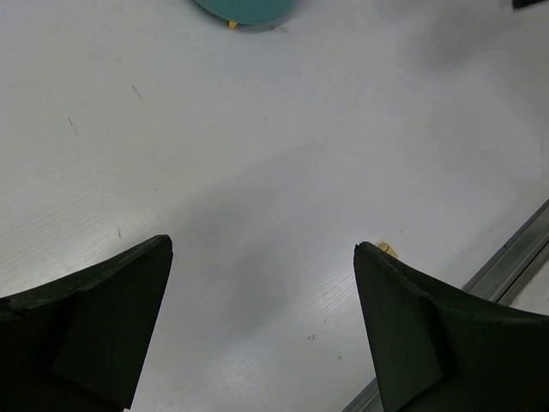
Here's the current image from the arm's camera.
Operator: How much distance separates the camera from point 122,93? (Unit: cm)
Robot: 30.9 cm.
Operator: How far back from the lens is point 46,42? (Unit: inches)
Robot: 11.5 in.
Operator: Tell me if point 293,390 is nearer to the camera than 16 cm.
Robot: No.
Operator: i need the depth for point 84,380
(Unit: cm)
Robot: 8.4 cm.
